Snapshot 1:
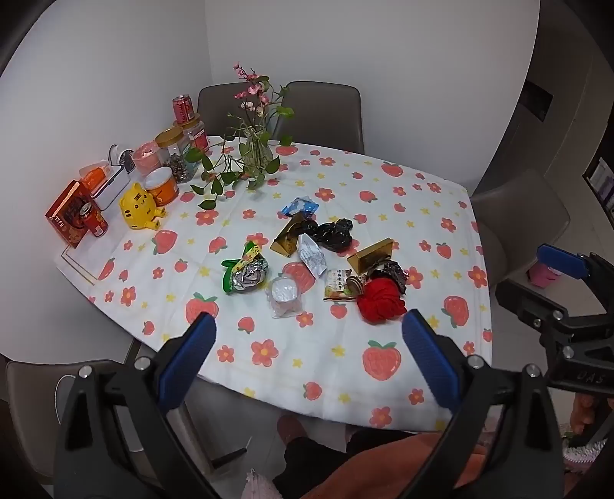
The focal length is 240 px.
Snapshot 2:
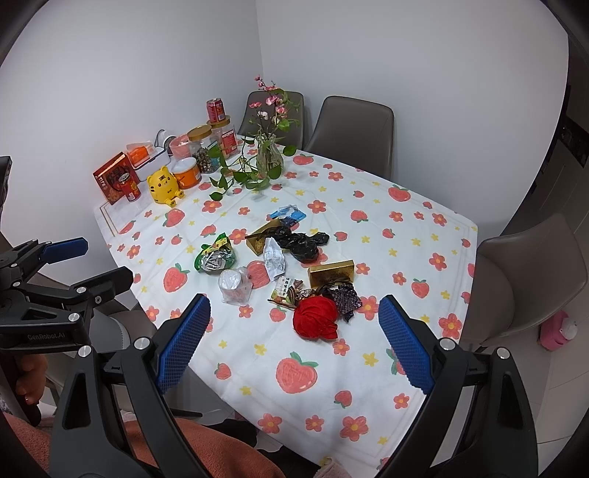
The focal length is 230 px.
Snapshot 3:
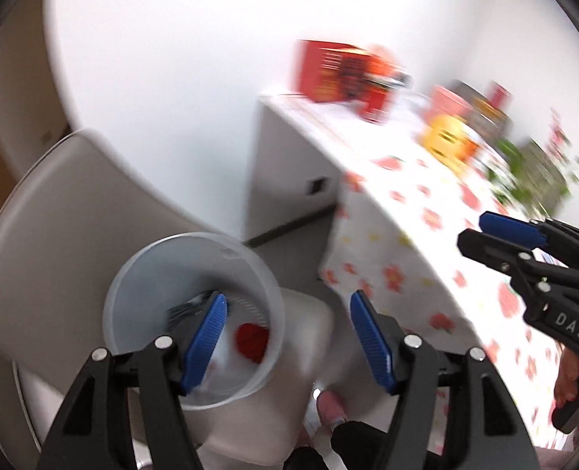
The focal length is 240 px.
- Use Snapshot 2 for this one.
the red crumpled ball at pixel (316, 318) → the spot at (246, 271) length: 21.0 cm.
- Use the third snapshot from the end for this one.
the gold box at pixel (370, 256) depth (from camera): 49.3 cm.
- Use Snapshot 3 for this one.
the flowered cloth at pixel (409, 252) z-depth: 33.3 cm.
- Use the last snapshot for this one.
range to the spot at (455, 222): 36.1 cm.
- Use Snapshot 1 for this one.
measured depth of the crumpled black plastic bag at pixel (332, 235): 52.0 cm.
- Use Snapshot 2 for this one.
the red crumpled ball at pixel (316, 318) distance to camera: 37.4 cm.
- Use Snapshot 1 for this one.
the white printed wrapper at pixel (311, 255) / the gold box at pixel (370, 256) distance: 12.5 cm.
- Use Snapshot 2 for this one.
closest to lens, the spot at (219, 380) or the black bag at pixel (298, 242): The spot at (219, 380).
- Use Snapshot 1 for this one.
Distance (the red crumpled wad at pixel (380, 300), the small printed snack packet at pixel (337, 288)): 9.7 cm.
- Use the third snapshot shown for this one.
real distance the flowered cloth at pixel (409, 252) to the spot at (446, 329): 14.7 cm.
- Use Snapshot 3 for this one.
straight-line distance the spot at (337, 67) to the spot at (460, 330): 60.5 cm.
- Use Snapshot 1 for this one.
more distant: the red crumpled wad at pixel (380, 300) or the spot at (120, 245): The spot at (120, 245).
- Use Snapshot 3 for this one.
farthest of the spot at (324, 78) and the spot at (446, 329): The spot at (324, 78).
